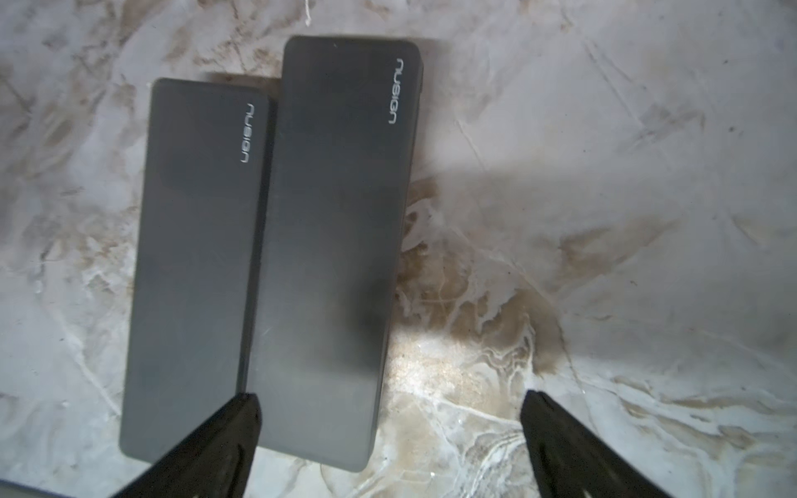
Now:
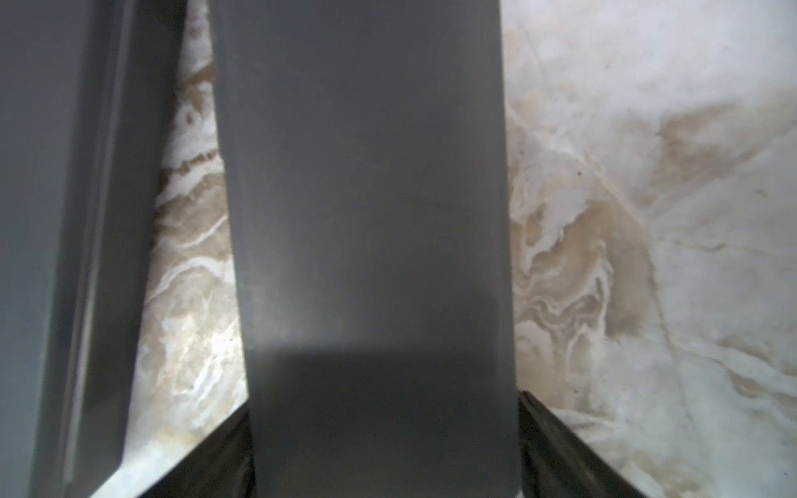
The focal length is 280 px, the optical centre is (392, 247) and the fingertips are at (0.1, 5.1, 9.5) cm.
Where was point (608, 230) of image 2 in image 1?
[530, 307]
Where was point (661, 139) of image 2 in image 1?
[561, 251]
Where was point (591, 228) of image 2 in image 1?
[519, 305]
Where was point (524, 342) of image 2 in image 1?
[479, 376]
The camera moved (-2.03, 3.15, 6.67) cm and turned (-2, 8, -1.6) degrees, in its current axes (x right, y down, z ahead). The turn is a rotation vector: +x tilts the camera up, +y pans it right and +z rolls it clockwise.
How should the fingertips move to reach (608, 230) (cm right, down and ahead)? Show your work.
In image 1: (530, 307)
Lens distortion: small
Without the rotation = (530, 307) rotated by (2, -8, 1.6) degrees = (482, 297)
Parallax in x = 482 - 608 = -126 px
Pixels from centre = 482 - 392 = 90 px
Depth = (focal length * move right - pixels from centre * move ahead) / parallax = (280 * (-2.03) - 90 * 6.67) / (-126) = (-568.4 - 600.3) / (-126) = -1168.7 / (-126) = 9.3 cm
Right of the camera = (x - centre x) * depth / focal length = (608 - 392) * 9.3 / 280 = 7.2 cm
Down from the camera = (y - centre y) * depth / focal length = (230 - 247) * 9.3 / 280 = -0.6 cm
From the fingertips = (right, down, depth) - fingertips = (7.2, -0.6, 9.3) - (0.1, 5.1, 9.5) = (7.1, -5.7, -0.2) cm
Between the fingers? no
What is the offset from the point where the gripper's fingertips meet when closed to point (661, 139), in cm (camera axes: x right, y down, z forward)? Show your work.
In image 1: (561, 251)
Lens distortion: small
Without the rotation = (561, 251) rotated by (2, -8, 1.6) degrees = (511, 245)
Parallax in x = 511 - 661 = -150 px
Pixels from centre = 511 - 392 = 119 px
Depth = (focal length * move right - pixels from centre * move ahead) / parallax = (280 * (-2.03) - 119 * 6.67) / (-150) = (-568.4 - 793.73) / (-150) = -1362.13 / (-150) = 9.1 cm
Right of the camera ≈ 8.8 cm
Down from the camera ≈ -3.3 cm
From the fingertips = (right, down, depth) - fingertips = (8.8, -3.3, 9.1) - (0.1, 5.1, 9.5) = (8.7, -8.4, -0.4) cm
Between the fingers? no
